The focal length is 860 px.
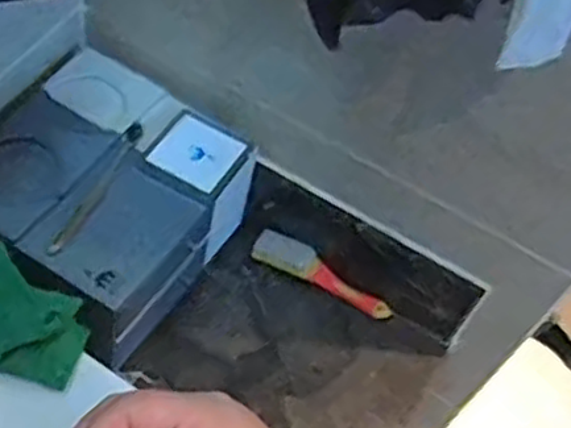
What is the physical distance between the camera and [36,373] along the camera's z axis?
0.712 metres

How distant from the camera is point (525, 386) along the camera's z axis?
69.16 inches

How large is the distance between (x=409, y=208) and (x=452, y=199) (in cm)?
4.7

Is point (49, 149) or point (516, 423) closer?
point (49, 149)

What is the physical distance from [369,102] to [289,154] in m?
0.122

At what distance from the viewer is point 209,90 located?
2.989ft

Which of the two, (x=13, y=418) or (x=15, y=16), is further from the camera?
(x=15, y=16)

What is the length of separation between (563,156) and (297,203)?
0.923ft

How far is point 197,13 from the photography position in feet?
2.815

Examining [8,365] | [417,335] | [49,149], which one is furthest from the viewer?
[417,335]

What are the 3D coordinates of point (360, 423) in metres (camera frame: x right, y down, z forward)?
(0.076, 0.220, 0.896)

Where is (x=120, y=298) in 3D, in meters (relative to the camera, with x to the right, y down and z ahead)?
(-0.154, 0.078, 0.778)

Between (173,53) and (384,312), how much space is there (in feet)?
1.181

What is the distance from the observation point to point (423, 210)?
0.868m

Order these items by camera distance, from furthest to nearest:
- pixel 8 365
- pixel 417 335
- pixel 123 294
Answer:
pixel 417 335
pixel 123 294
pixel 8 365

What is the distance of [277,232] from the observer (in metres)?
0.970

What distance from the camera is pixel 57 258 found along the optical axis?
0.773m

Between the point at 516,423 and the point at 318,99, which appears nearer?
the point at 318,99

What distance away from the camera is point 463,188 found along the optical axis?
834 mm

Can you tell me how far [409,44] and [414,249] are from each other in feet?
0.755

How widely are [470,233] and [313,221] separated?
17.1 centimetres

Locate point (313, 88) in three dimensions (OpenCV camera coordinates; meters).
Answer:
(0.022, -0.117, 0.848)

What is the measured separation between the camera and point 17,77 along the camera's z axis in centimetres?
85.4
